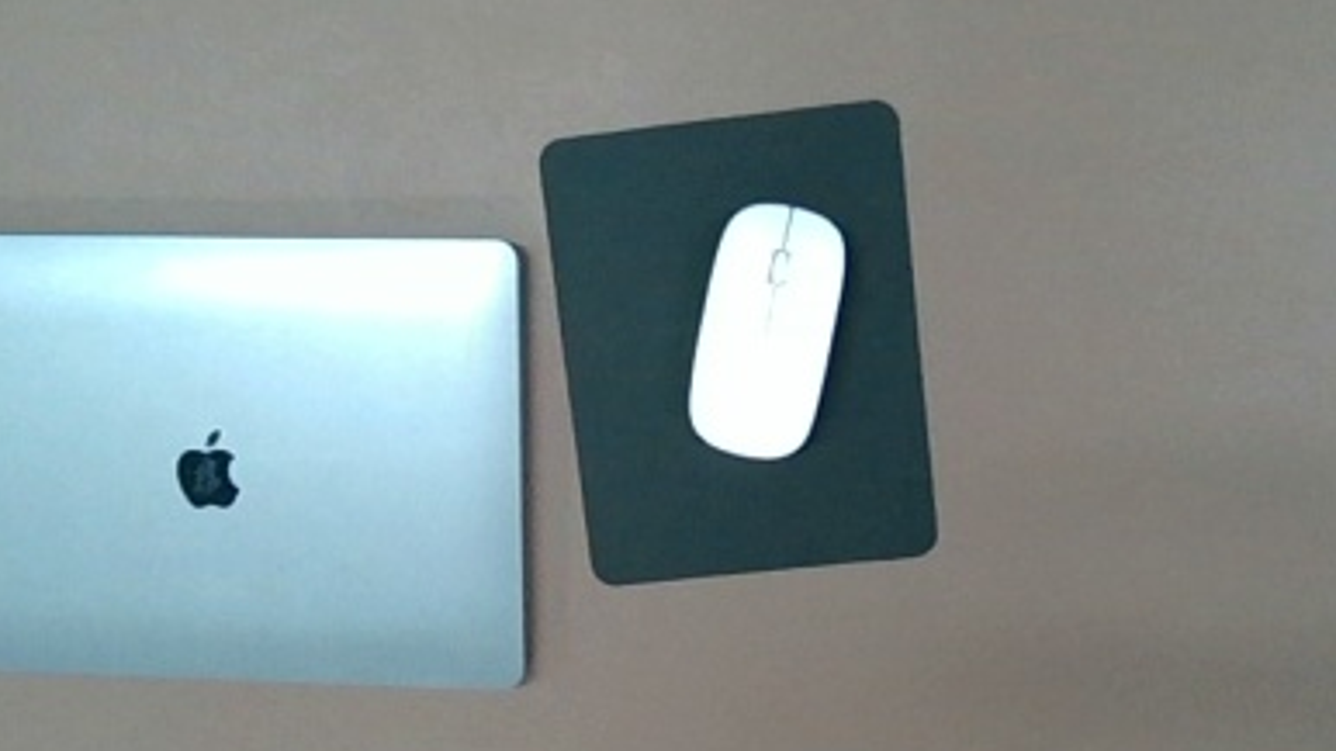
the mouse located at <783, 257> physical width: 6 cm
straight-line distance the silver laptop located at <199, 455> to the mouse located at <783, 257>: 29 cm
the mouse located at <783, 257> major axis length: 11 cm
